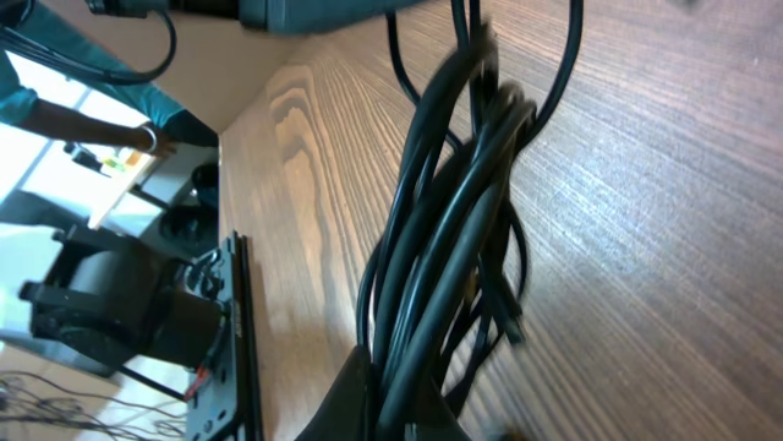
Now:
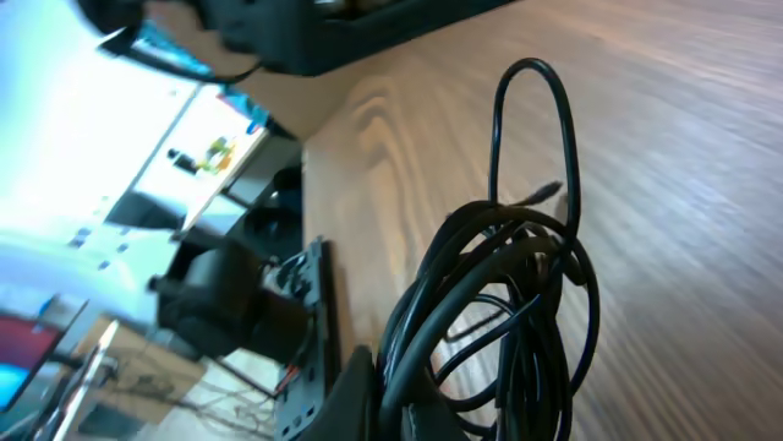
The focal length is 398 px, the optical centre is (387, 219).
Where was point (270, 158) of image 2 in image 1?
[187, 154]
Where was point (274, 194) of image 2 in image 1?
[193, 191]
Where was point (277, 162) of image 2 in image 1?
[194, 158]
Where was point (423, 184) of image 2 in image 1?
[339, 175]
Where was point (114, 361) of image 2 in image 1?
[1, 388]
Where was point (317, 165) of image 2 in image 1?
[233, 157]
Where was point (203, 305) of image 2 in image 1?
[91, 313]
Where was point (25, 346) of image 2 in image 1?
out of view
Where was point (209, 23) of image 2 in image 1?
moved
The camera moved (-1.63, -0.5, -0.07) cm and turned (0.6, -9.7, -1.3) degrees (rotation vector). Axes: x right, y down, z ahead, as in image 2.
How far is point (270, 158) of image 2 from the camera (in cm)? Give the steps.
In image 1: (187, 154)
Lens distortion: small
Without the rotation = (187, 154) rotated by (-0.6, 9.7, 1.3) degrees = (267, 159)
Disparity in x = 267 − 270 = -3 px, too small to triangulate
Depth ≈ 234.1 cm
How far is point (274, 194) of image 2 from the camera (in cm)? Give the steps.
In image 1: (193, 191)
Lens distortion: small
Without the rotation = (193, 191) rotated by (-0.6, 9.7, 1.3) degrees = (271, 193)
Disparity in x = 271 − 274 = -3 px, too small to triangulate
Depth ≈ 234.8 cm
